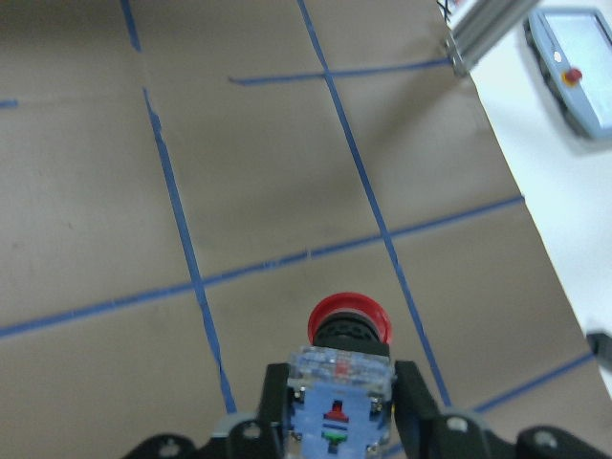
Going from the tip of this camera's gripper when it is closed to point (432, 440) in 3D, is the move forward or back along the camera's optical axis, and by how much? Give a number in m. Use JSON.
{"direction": "back", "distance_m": 0.052}

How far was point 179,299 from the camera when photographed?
45.9 centimetres

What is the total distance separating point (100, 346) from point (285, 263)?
7.98 inches

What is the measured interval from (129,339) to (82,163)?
0.191 meters

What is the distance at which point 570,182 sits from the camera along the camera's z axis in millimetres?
753

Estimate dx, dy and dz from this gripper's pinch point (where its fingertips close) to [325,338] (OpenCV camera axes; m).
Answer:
(-0.005, -0.013, 0.023)

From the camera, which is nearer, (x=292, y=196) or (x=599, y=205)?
(x=292, y=196)

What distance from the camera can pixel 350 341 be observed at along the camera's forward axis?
179 millimetres

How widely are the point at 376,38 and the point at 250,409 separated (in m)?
0.509

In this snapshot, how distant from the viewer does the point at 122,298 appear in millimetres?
444

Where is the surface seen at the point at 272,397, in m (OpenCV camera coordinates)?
(-0.011, 0.050, 0.132)

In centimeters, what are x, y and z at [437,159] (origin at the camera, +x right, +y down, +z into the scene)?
(17.4, -9.5, 59.8)

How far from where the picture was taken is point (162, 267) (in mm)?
462

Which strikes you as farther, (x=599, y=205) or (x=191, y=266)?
(x=599, y=205)

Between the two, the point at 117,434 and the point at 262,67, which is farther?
the point at 262,67

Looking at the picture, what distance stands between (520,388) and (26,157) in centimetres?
61.5

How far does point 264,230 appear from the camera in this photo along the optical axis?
503 mm

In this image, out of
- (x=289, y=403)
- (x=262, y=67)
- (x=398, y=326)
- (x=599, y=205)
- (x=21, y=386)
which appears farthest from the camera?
(x=599, y=205)

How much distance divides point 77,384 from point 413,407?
389 mm

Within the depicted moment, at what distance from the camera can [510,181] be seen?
2.045 ft

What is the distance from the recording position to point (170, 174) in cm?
49.2

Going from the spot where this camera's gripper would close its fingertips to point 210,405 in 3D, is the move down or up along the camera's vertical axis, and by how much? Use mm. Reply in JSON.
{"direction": "down", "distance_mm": 117}

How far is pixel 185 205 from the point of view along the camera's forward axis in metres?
0.487

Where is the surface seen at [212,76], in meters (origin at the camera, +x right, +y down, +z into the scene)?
(-0.115, -0.185, 0.539)

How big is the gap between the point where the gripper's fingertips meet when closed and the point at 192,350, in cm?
32.2

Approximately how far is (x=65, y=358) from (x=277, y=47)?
0.434m

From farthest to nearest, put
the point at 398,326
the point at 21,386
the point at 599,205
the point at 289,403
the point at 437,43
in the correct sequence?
the point at 599,205
the point at 437,43
the point at 398,326
the point at 21,386
the point at 289,403
